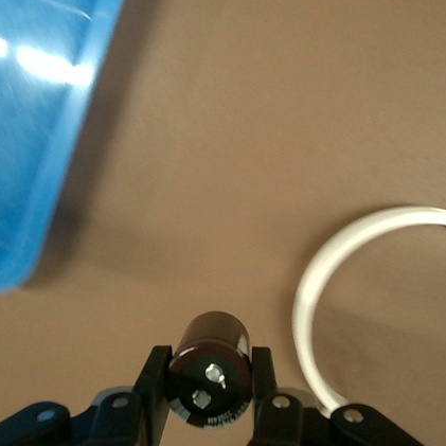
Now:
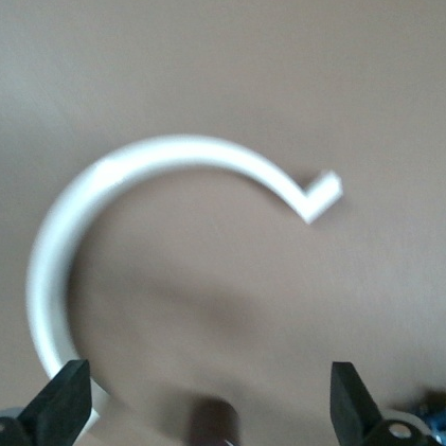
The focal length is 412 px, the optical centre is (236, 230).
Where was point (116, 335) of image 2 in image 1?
[347, 356]
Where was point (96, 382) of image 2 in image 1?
[335, 392]
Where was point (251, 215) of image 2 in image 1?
out of view
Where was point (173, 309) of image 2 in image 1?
[390, 333]
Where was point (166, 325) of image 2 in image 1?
[386, 345]
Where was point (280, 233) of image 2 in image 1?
out of view
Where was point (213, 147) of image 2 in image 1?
[429, 211]
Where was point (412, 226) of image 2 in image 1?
out of view
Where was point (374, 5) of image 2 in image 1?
out of view
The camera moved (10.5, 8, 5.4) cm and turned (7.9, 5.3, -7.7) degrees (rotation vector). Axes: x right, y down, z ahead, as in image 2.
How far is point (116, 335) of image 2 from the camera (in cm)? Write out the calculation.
Same point in image 1: (347, 356)
Lens distortion: small
Corrected for the turn = (347, 356) rotated by (-7.9, -5.3, 7.7) degrees = (290, 430)
Parallax in x = 290 - 116 = 174 px
Pixels from centre = 290 - 236 = 54 px
Depth = (focal length * move right - pixels from centre * move ahead) / parallax = (412 * 10.5 - 54 * 5.4) / 174 = (4326 - 291.6) / 174 = 4034.4 / 174 = 23.2 cm
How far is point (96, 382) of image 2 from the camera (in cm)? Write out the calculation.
Same point in image 1: (335, 392)
Lens distortion: small
Corrected for the turn = (335, 392) rotated by (-7.9, -5.3, 7.7) degrees = (273, 469)
Parallax in x = 273 - 96 = 177 px
Pixels from centre = 273 - 236 = 37 px
Depth = (focal length * move right - pixels from centre * move ahead) / parallax = (412 * 10.5 - 37 * 5.4) / 177 = (4326 - 199.8) / 177 = 4126.2 / 177 = 23.3 cm
